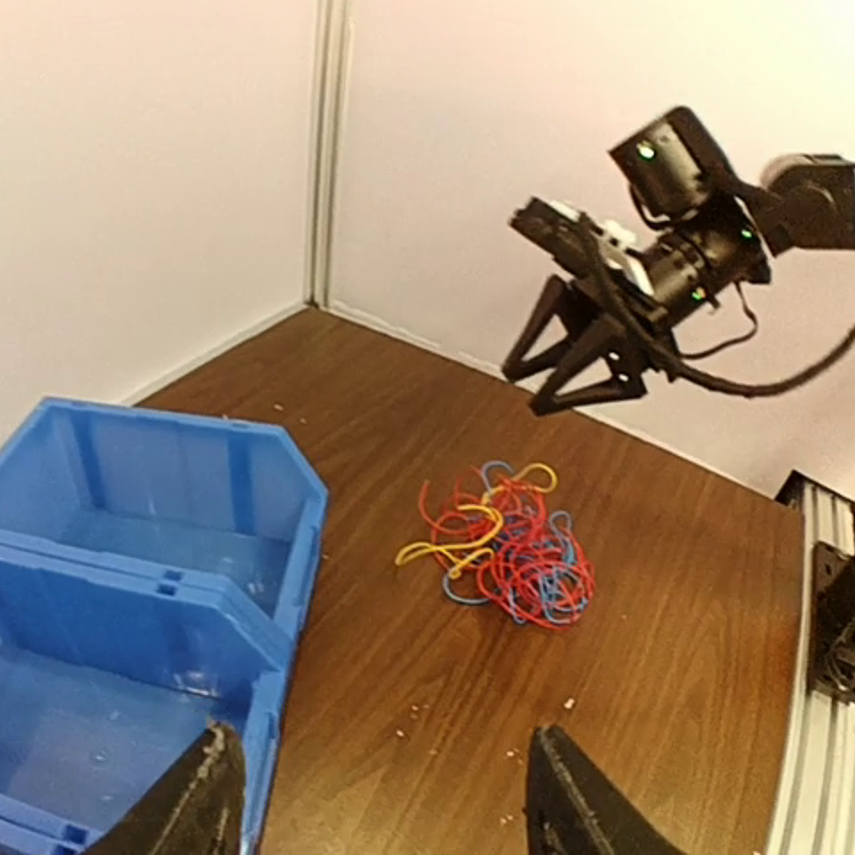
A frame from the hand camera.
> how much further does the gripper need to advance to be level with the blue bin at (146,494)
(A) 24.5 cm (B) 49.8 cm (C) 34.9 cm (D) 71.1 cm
C
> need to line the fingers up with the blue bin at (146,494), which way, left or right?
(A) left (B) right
A
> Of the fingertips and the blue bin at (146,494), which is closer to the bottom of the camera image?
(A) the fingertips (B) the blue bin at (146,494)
A
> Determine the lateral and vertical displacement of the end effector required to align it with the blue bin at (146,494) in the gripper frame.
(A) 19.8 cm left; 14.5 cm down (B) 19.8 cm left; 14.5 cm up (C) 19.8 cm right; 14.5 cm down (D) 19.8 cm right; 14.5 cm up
A
